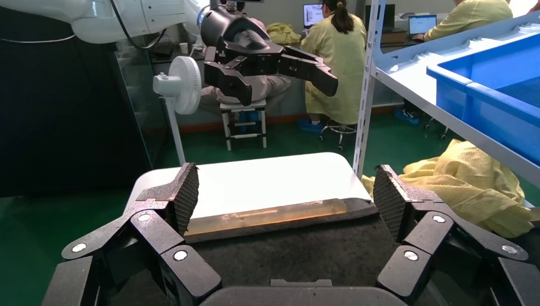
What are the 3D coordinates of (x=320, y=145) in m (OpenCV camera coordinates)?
(0.431, -0.092, 2.447)

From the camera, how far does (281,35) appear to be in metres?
2.786

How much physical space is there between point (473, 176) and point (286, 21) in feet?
8.604

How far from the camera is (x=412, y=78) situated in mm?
542

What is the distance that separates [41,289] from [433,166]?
1.807 metres

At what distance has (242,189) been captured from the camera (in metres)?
0.684

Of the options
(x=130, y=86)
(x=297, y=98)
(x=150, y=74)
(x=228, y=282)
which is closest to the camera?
(x=228, y=282)

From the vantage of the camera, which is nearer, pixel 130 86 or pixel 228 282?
pixel 228 282

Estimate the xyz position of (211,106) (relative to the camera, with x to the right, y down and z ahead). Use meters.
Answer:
(-0.501, -0.412, 2.322)

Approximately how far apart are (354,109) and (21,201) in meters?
2.498

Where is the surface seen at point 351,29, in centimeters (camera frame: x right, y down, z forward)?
(62.1, -98.3, 213.9)

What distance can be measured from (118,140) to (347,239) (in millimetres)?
1663

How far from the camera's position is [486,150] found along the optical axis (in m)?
0.345

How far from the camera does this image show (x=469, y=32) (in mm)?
631

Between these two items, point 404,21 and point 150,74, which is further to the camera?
point 404,21

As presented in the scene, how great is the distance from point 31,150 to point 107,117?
539 mm

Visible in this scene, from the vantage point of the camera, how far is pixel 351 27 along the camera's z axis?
2.126 m

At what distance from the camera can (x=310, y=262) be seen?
1.596ft

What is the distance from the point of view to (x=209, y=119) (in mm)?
2735

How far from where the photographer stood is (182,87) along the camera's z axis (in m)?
1.627

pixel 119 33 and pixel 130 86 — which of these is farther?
pixel 130 86

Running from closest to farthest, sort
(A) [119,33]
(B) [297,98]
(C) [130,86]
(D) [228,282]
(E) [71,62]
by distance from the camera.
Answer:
(D) [228,282]
(A) [119,33]
(E) [71,62]
(C) [130,86]
(B) [297,98]

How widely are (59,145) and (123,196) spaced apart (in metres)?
0.499
